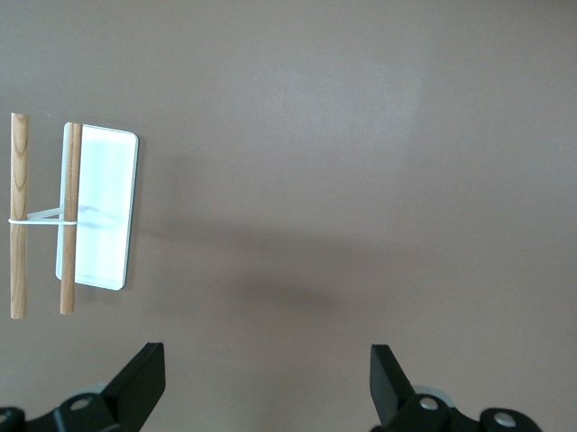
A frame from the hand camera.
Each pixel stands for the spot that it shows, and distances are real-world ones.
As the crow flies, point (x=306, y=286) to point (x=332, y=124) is 23.9 cm.
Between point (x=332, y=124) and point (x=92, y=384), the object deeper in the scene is point (x=92, y=384).
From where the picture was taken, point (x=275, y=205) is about 50.7 cm away.
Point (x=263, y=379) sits 55.6 cm from the camera.
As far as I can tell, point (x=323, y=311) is 53.1 cm from the camera.
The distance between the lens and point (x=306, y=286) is 52.6 cm.
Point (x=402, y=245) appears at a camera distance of 50.8 cm.
